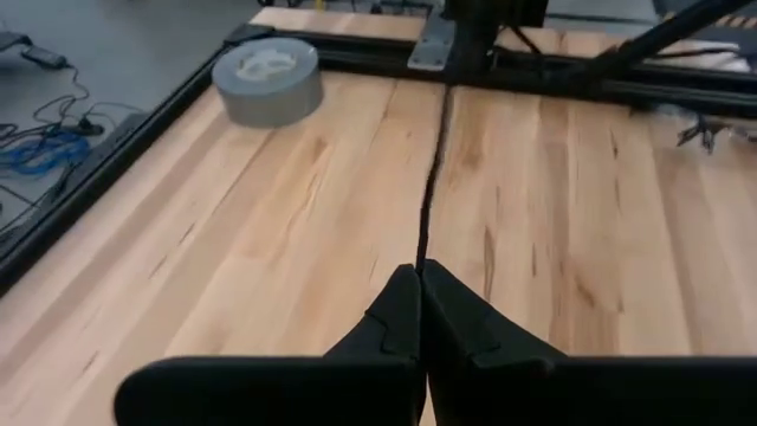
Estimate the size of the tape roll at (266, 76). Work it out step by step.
True span ≈ 12.3 cm
Edge pixels: (219, 91), (320, 74)
Span in pixels = √((320 - 219)² + (91 - 74)²) = 102 px
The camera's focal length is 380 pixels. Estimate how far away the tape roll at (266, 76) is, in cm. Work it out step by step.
Distance from the camera = focal length × true span / span in pixels = 380 × 12.3 / 102 = 45.8 cm
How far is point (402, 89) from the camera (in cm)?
52.1
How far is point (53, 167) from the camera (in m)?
1.559
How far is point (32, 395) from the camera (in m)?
0.293
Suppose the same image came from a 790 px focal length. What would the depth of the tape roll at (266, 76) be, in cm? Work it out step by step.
Distance from the camera = focal length × true span / span in pixels = 790 × 12.3 / 102 = 95.3 cm
